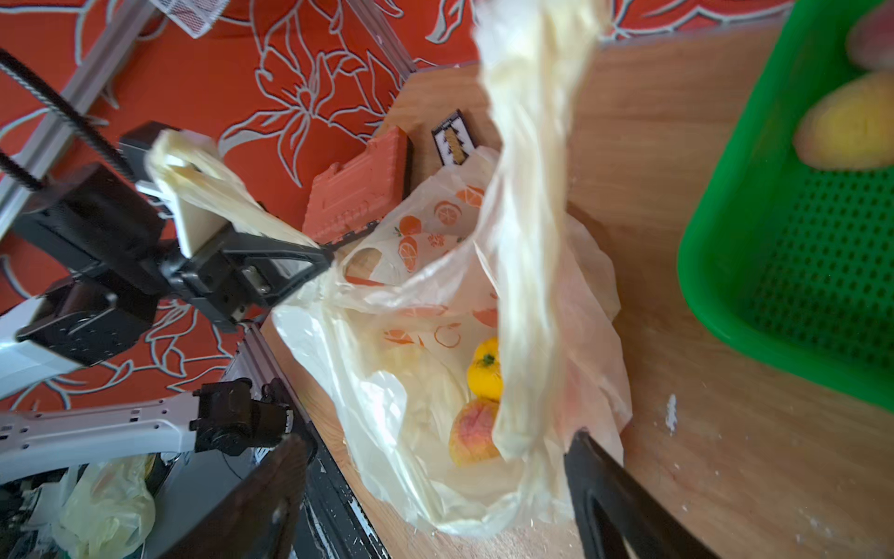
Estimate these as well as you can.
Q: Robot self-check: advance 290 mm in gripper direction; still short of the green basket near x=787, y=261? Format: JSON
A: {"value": false}
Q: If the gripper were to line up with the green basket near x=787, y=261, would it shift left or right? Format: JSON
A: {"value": "right"}
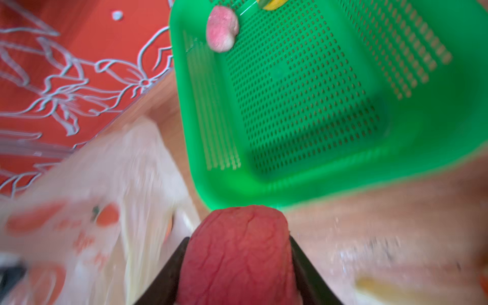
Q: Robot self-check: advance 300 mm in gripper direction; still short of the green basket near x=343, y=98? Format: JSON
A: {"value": false}
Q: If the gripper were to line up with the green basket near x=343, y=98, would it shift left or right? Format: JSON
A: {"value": "right"}
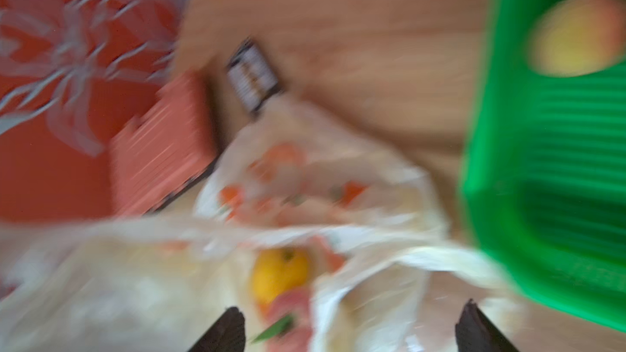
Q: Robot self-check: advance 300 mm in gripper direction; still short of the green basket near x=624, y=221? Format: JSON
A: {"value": false}
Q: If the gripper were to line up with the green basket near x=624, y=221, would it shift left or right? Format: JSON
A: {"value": "right"}
